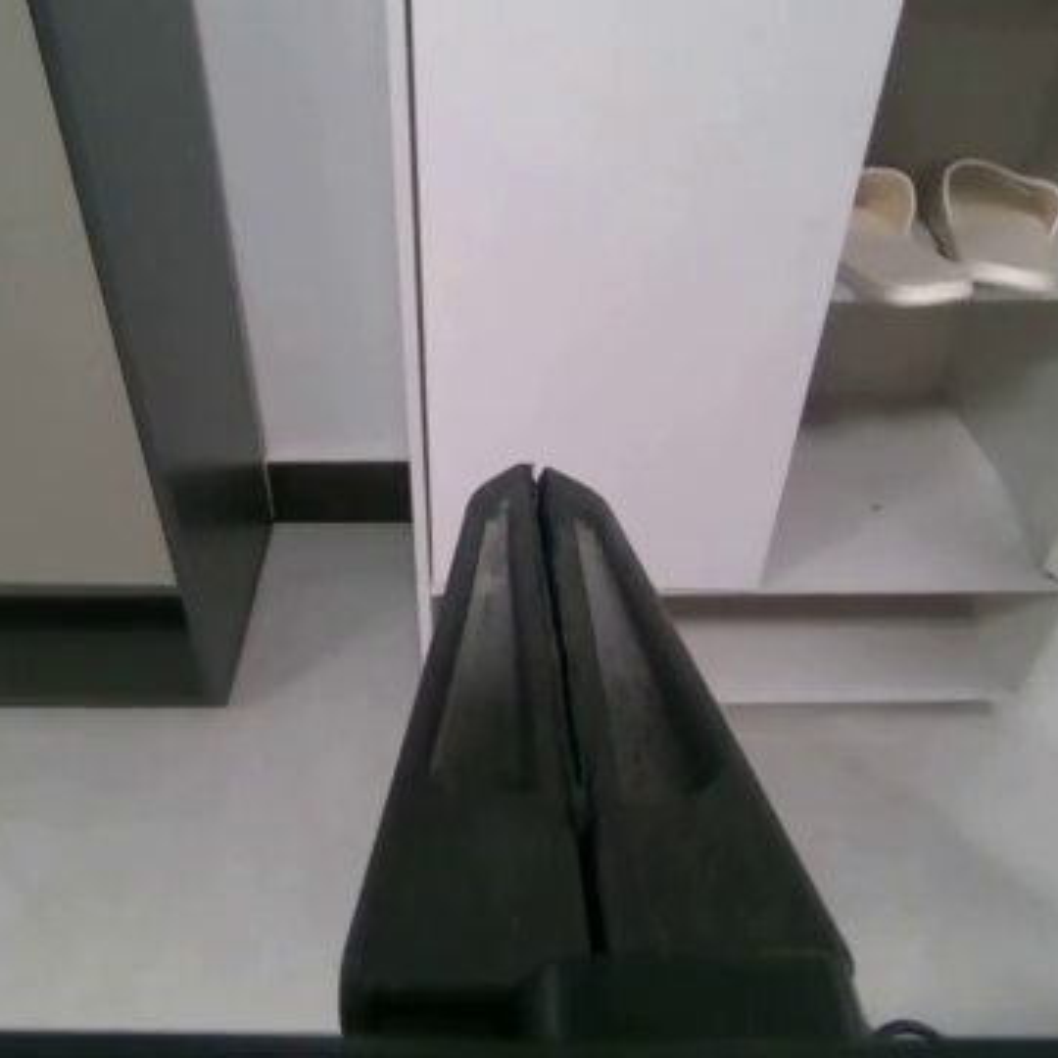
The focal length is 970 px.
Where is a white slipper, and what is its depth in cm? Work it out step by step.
Pixel: (994, 216)
Edge pixels: (930, 212), (1054, 234)
Size in the image = √((1054 - 930)² + (234 - 212)²) = 126 px
Actual size ≈ 8.0 cm
Depth = focal length × actual size / size in the image = 970 × 8.0 / 126 = 61.6 cm
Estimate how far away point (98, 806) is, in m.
0.724
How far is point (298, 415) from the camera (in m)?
0.893
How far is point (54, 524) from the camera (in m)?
0.651
